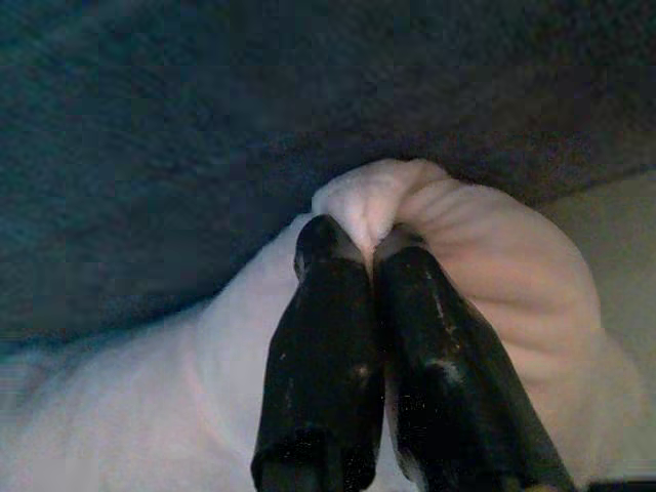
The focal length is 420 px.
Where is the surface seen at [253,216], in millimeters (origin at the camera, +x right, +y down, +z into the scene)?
(-21, -8, 113)

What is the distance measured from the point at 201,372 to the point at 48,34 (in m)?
0.105

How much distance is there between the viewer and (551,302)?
9.4cm

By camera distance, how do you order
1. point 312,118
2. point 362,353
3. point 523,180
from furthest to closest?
point 523,180
point 312,118
point 362,353

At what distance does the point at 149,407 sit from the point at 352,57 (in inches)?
5.63

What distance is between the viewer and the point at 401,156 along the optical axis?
9.9cm

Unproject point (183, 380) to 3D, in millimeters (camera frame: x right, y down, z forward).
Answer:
(-51, 48, 144)

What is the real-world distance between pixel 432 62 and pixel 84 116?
0.066 meters

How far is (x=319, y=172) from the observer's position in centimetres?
9.7

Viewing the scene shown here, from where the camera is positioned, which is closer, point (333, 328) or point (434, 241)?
point (333, 328)

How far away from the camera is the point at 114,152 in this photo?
0.085m

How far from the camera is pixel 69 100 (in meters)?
0.076

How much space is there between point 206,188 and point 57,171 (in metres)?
0.031

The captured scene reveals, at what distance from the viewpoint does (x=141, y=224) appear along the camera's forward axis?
0.360 feet

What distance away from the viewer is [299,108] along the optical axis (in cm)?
8.0

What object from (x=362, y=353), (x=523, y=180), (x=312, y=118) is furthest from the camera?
(x=523, y=180)

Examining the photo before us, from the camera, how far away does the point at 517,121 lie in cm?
8.9

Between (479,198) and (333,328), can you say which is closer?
(333,328)

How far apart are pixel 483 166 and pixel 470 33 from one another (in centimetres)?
4.2

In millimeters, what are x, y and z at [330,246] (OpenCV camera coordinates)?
(0, 0, 83)

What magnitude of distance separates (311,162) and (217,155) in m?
0.021

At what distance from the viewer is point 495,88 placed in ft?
0.258

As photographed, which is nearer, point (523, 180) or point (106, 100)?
point (106, 100)
